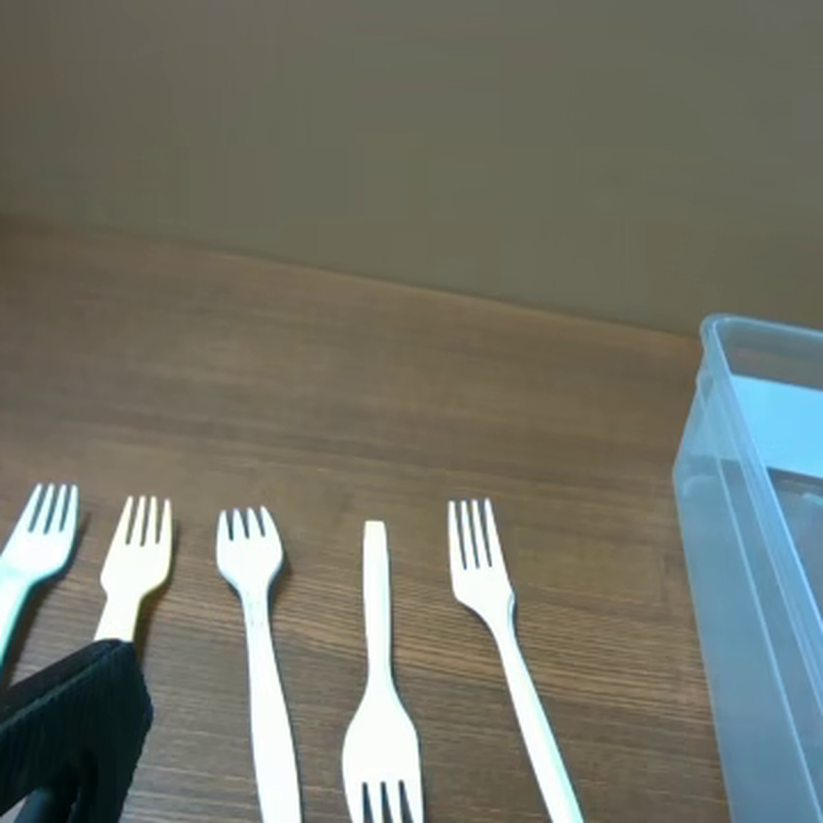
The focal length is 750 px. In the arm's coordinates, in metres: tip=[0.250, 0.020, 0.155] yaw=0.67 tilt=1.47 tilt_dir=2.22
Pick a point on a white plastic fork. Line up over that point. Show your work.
White plastic fork: at (40, 540)
Where the gripper would land: below the picture
Offset right in the picture ≈ -0.174 m
Offset up in the picture ≈ 0.178 m
Picture right, in the arm's axes = (cos(yaw), sin(yaw)) = (cos(0.67), sin(0.67)) = (0.784, 0.621)
Picture up, in the arm's axes = (-sin(yaw), cos(yaw)) = (-0.621, 0.784)
Move = offset right · picture right + offset up · picture up = -0.174 · (0.784, 0.621) + 0.178 · (-0.621, 0.784) = (-0.247, 0.031) m
New position = tip + move = (0.250, 0.020) + (-0.247, 0.031) = (0.003, 0.051) m
Length of the move = √((-0.247)² + 0.031²) = 0.249 m
Lined up before moving (within 0.02 m)? 0.249 ≥ 0.02, so no
